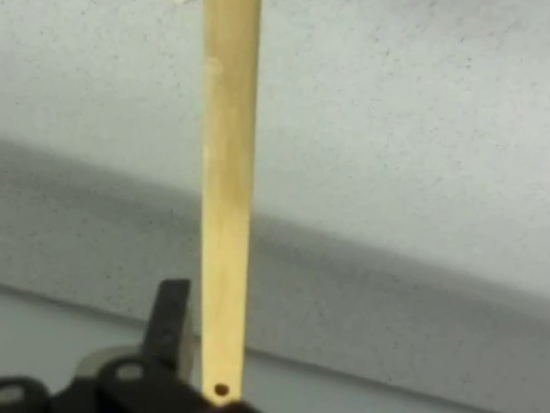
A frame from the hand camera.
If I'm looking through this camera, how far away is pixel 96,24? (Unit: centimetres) 37.7 centimetres.
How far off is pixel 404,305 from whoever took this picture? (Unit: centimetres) 61.3 centimetres.
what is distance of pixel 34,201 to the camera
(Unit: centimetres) 53.3 centimetres.
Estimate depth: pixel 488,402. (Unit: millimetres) 609 millimetres.
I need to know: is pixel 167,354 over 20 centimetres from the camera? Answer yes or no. No.
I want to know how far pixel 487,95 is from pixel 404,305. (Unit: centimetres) 27.1 centimetres.
